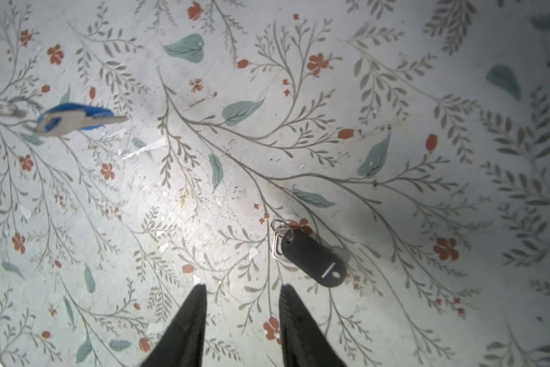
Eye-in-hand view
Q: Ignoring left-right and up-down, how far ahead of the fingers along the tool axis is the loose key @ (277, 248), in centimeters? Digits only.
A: 5.6
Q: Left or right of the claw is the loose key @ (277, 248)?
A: right
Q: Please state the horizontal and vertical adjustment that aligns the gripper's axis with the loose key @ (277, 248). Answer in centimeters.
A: right 2.6 / down 2.9
